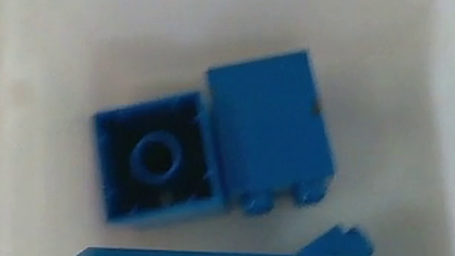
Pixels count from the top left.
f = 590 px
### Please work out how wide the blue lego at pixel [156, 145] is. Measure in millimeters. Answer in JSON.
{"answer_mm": 31}

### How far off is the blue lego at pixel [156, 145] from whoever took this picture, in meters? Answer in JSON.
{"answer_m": 0.166}

